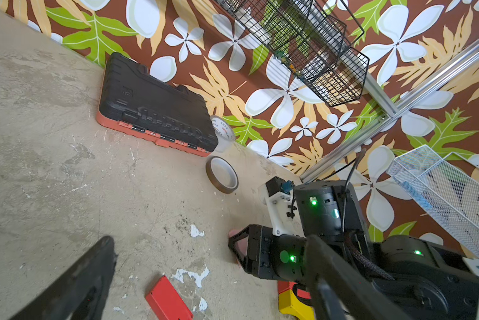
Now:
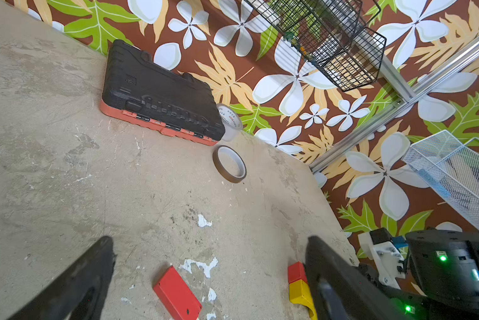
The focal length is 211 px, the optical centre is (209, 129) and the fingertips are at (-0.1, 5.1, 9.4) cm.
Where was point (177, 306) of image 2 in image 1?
[169, 315]
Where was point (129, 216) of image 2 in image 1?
[123, 226]
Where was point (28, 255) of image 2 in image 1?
[24, 264]
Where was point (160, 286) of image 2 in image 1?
[152, 295]
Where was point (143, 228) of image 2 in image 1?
[136, 237]
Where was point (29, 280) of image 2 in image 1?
[24, 289]
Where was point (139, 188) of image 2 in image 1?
[133, 198]
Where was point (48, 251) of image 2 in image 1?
[43, 260]
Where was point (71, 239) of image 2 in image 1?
[66, 248]
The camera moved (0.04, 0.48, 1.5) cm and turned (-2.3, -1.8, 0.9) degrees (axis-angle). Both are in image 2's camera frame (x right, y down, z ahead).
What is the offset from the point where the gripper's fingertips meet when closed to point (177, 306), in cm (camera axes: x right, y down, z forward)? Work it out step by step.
Same point in image 1: (169, 315)
Lens distortion: small
With the camera's turn undone = (169, 315) rotated by (2.3, 1.8, -0.9) degrees = (180, 300)
Disparity in y = 300 - 306 = -6 px, too small to triangulate
Estimated depth ~ 24.7 cm
Right of the camera ~ -3.8 cm
Down from the camera ~ 19.3 cm
From the fingertips = (right, down, depth) - fingertips = (-3.8, 19.3, 24.7) - (-0.1, 5.1, 9.4) = (-3.7, 14.2, 15.3) cm
Is that point where the fingertips would close? no
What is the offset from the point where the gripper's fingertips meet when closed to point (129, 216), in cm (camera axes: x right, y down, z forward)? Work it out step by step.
Same point in image 1: (123, 226)
Lens distortion: small
With the camera's turn undone = (123, 226) rotated by (2.3, 1.8, -0.9) degrees = (133, 216)
Disparity in x = 133 - 129 = 4 px, too small to triangulate
Estimated depth ~ 29.3 cm
Right of the camera ~ -11.2 cm
Down from the camera ~ 11.3 cm
From the fingertips = (right, down, depth) - fingertips = (-11.2, 11.3, 29.3) - (-0.1, 5.1, 9.4) = (-11.1, 6.2, 19.9) cm
Is that point where the fingertips would close? no
